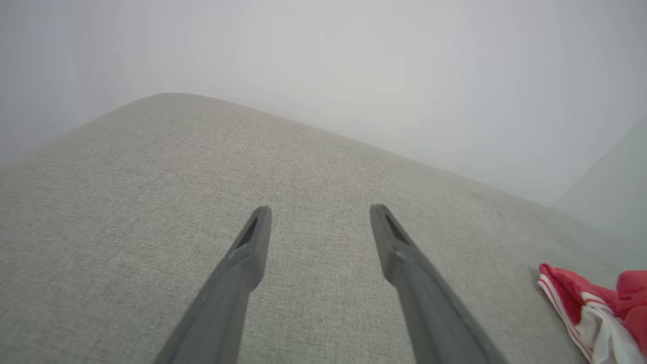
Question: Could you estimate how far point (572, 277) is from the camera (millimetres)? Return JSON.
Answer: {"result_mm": 244}

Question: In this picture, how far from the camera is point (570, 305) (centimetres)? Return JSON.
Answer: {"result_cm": 23.0}

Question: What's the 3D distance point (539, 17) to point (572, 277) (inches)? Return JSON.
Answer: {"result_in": 19.4}

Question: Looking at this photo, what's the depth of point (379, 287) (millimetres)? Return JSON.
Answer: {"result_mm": 207}

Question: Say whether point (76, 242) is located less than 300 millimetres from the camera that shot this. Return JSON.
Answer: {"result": true}

